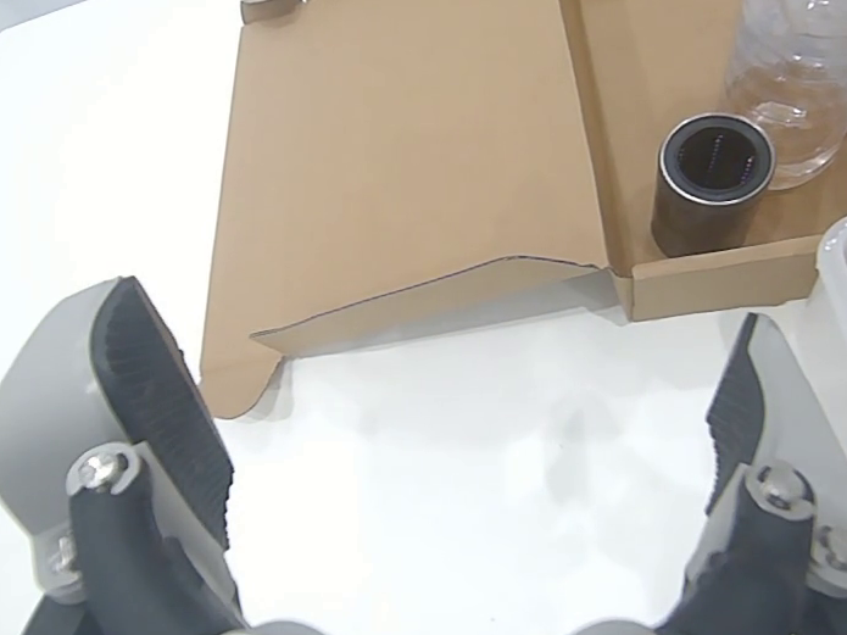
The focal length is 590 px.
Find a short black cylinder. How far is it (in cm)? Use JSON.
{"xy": [717, 160], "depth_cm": 28.4}
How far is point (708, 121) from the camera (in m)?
0.276
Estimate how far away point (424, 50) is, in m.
0.380
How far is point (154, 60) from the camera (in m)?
0.523
